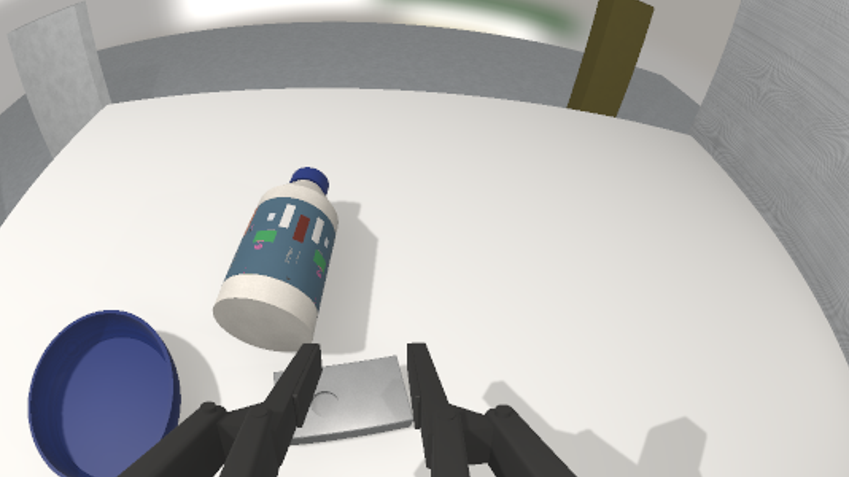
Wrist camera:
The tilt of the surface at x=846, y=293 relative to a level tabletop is 90°.
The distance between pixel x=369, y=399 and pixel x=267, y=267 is 9 cm.
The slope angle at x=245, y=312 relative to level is 90°.
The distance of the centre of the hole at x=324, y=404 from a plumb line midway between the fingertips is 2 cm.
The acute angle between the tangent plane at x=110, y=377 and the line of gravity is 90°.
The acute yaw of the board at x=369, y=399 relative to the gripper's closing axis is 12°.
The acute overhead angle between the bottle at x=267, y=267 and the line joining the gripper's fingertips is 85°.
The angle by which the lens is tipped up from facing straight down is 44°.
